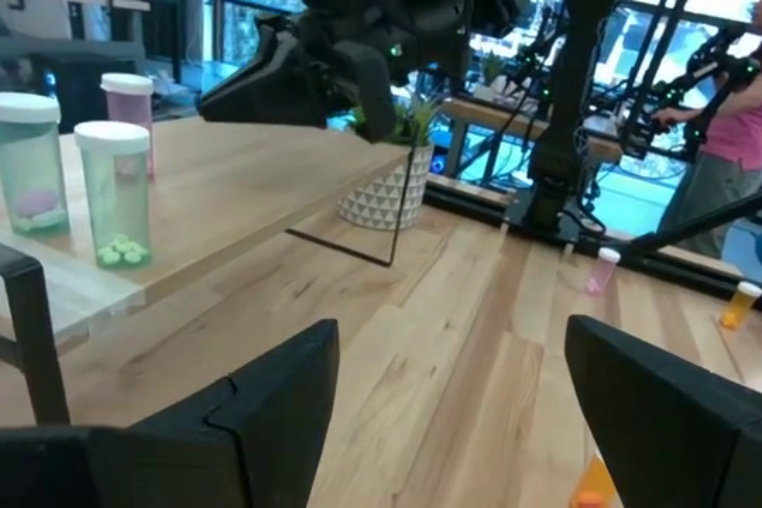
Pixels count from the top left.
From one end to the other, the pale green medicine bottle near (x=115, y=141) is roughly 6.5 cm.
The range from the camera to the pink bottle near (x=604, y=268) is 61.4 cm.
